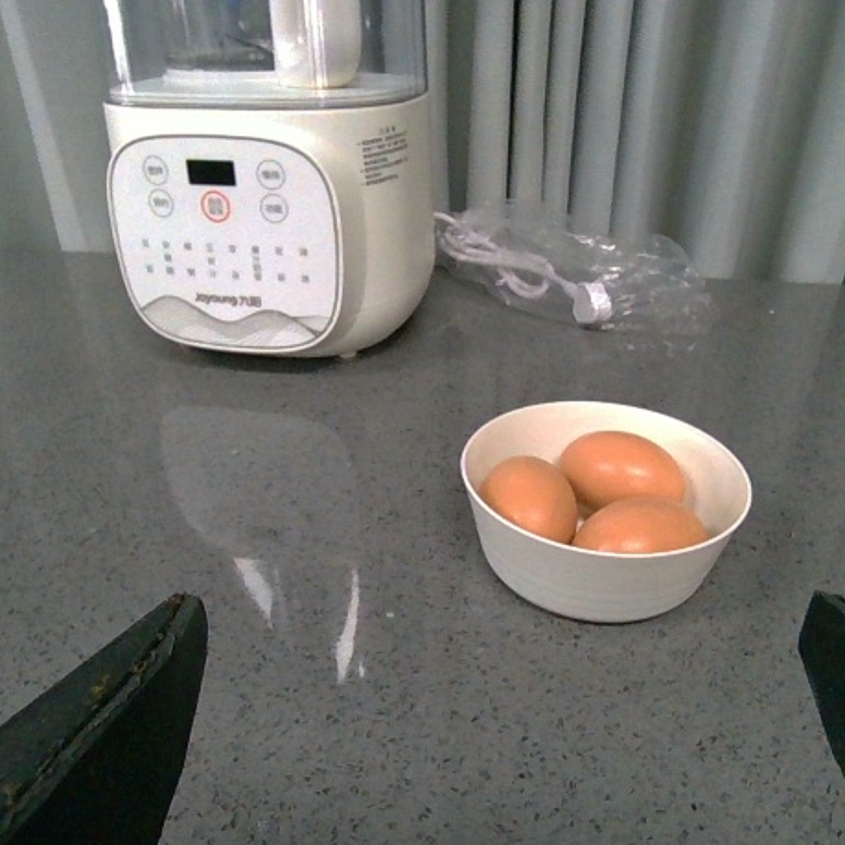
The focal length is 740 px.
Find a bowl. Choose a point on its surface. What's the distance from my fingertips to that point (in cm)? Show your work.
Where the fingertips would meet: at (488, 615), depth ≈ 10.0 cm
Bowl: at (582, 584), depth ≈ 27.2 cm
Forward = object depth - fingertip depth = 27.2 - 10.0 = 17.2 cm
Right of the fingertips ≈ 4.9 cm
Down from the fingertips ≈ 2.7 cm
Total distance = sqrt(forward^2 + right^2 + down^2) = sqrt(17.2^2 + 4.9^2 + 2.7^2) = 18.1 cm
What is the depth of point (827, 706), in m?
0.095
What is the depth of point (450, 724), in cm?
25.1
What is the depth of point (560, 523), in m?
0.294
